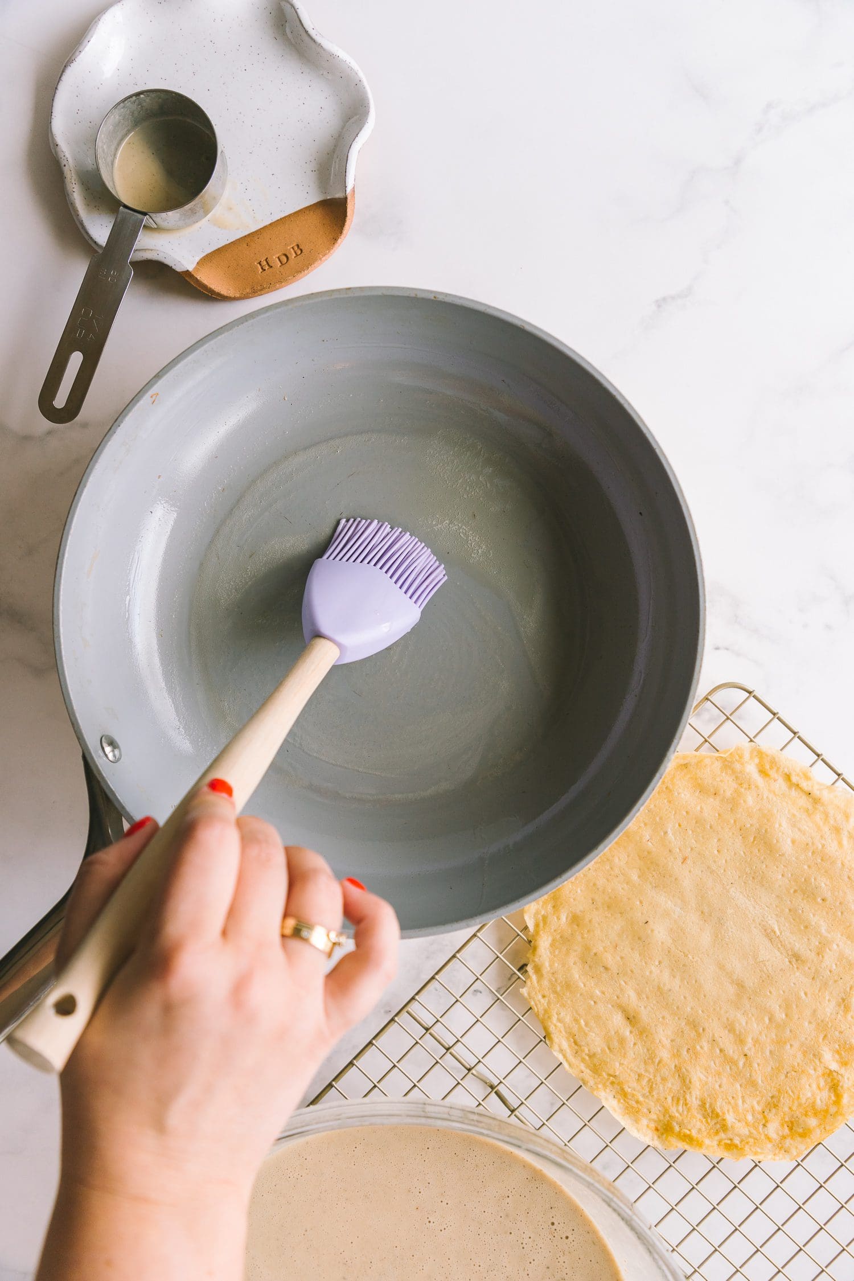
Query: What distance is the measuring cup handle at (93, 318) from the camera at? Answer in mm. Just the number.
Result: 483
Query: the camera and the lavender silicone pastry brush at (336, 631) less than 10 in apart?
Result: No
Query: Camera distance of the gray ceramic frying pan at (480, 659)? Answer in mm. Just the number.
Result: 484
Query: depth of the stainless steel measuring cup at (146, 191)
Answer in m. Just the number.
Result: 0.489
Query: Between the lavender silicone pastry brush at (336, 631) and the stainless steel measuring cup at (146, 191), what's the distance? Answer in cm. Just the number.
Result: 21.1
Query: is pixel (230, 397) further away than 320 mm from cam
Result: Yes
